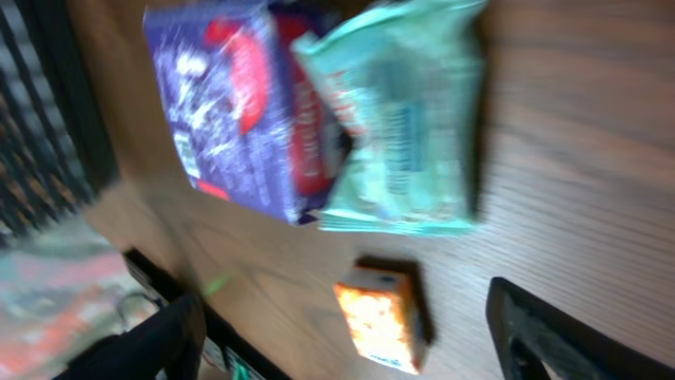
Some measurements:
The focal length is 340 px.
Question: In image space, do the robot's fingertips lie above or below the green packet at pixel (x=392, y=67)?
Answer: In the image, the robot's fingertips are below the green packet at pixel (x=392, y=67).

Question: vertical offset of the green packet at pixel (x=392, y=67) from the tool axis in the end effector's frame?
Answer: The gripper's vertical error to the green packet at pixel (x=392, y=67), expressed in its own frame, is 58 millimeters up.

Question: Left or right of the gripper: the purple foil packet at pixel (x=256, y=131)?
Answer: Horizontally, the purple foil packet at pixel (x=256, y=131) is offset from the gripper to the left.

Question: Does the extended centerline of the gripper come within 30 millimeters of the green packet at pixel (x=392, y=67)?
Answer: no

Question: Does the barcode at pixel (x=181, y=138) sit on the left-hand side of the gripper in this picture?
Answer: yes

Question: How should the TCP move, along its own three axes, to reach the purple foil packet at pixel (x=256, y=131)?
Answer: The hand-frame displacement from the fingertips to the purple foil packet at pixel (x=256, y=131) is 42 millimeters left, 23 millimeters up and 106 millimeters forward.

